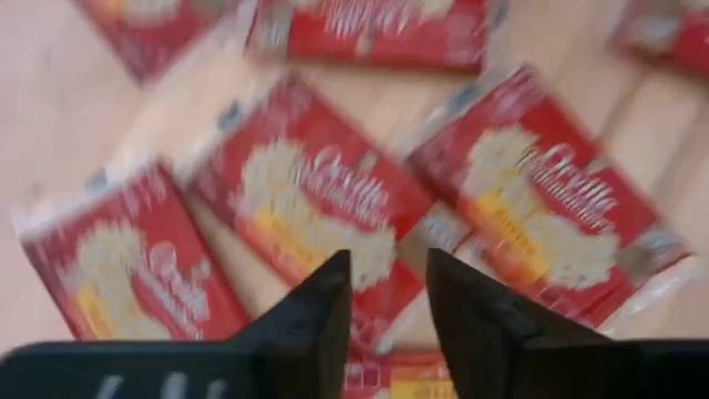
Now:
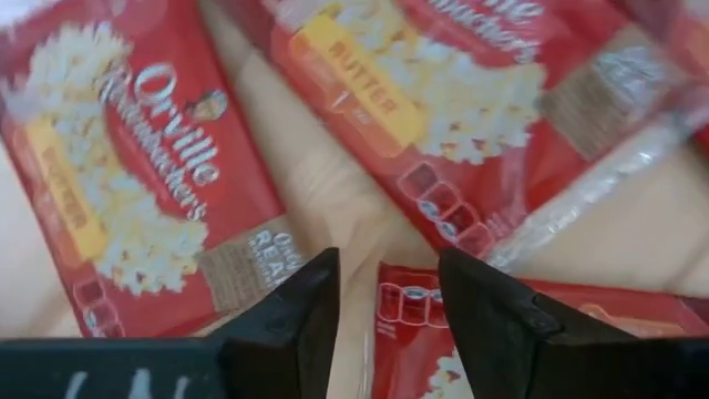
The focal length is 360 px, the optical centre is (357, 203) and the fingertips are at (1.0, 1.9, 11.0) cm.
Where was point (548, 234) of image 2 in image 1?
[406, 325]
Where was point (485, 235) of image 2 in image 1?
[373, 331]
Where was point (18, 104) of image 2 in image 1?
[69, 278]
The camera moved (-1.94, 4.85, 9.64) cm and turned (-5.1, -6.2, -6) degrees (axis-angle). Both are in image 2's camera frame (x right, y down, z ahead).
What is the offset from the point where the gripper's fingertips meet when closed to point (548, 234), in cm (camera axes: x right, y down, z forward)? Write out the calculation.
Match in image 1: (406, 325)
Lens distortion: small
With the camera's turn undone = (406, 325) rotated by (5.1, 6.2, 6) degrees = (433, 299)
Shift in x = 433 - 548 = -115 px
Pixels from centre = 433 - 357 = 76 px
Depth = (focal length * move right - pixels from centre * move ahead) / shift = (360 * (-1.94) - 76 * 9.64) / (-115) = (-698.4 - 732.64) / (-115) = -1431.04 / (-115) = 12.4 cm
Right of the camera = (x - centre x) * depth / focal length = (548 - 357) * 12.4 / 360 = 6.6 cm
Down from the camera = (y - centre y) * depth / focal length = (234 - 203) * 12.4 / 360 = 1.1 cm
From the fingertips = (right, down, depth) - fingertips = (6.6, 1.1, 12.4) - (1.0, 1.9, 11.0) = (5.6, -0.8, 1.4) cm
Between the fingers? no
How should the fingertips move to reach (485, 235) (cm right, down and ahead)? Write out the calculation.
Match in image 1: (373, 331)
Lens distortion: small
With the camera's turn undone = (373, 331) rotated by (5.1, 6.2, 6) degrees = (400, 300)
Shift in x = 400 - 485 = -85 px
Pixels from centre = 400 - 357 = 43 px
Depth = (focal length * move right - pixels from centre * move ahead) / shift = (360 * (-1.94) - 43 * 9.64) / (-85) = (-698.4 - 414.52) / (-85) = -1112.92 / (-85) = 13.1 cm
Right of the camera = (x - centre x) * depth / focal length = (485 - 357) * 13.1 / 360 = 4.7 cm
Down from the camera = (y - centre y) * depth / focal length = (235 - 203) * 13.1 / 360 = 1.2 cm
From the fingertips = (right, down, depth) - fingertips = (4.7, 1.2, 13.1) - (1.0, 1.9, 11.0) = (3.7, -0.7, 2.1) cm
Between the fingers? no
